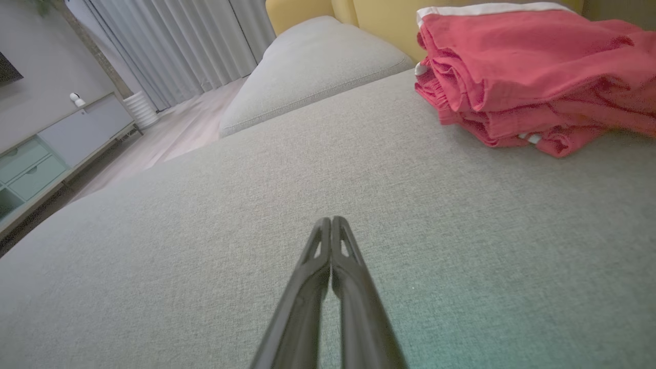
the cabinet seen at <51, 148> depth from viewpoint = 185.0 cm
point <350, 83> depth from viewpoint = 61.4 cm
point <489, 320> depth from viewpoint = 12.7 cm
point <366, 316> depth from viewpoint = 6.2 cm
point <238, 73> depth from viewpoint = 351.5 cm
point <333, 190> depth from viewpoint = 21.9 cm
